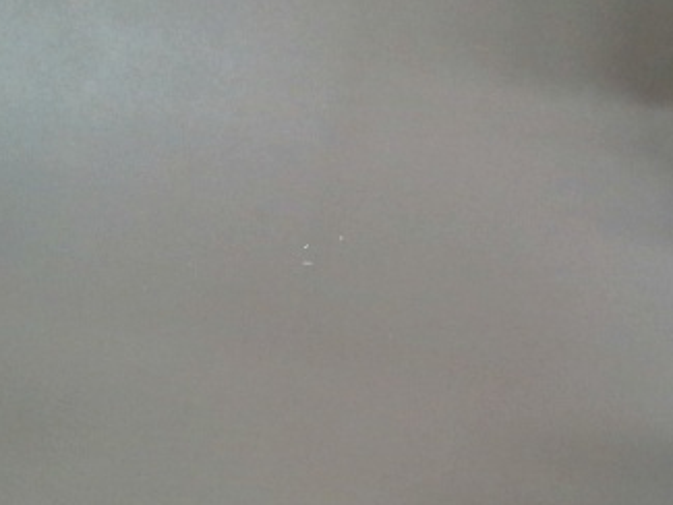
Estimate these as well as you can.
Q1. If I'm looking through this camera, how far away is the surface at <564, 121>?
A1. 58.9 cm

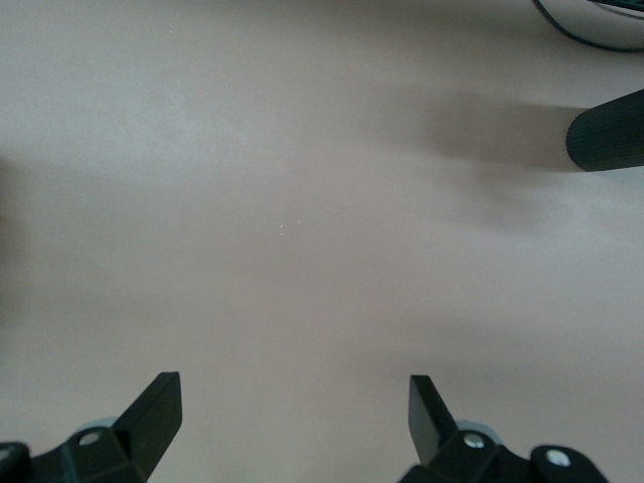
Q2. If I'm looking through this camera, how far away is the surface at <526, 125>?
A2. 59.0 cm

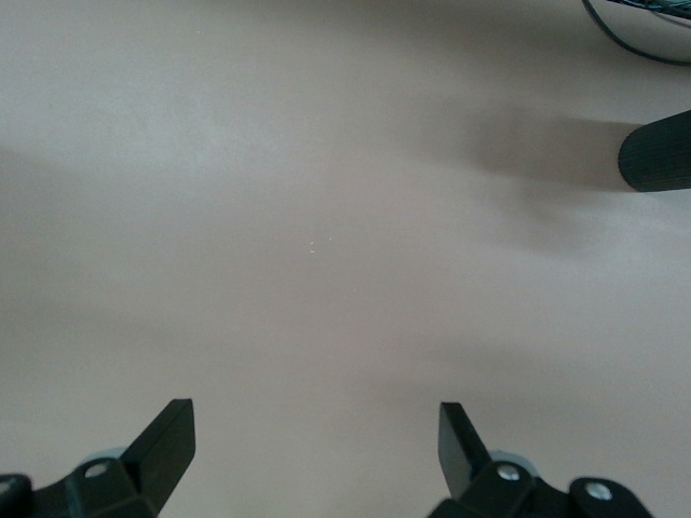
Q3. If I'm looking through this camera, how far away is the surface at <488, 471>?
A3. 10.7 cm

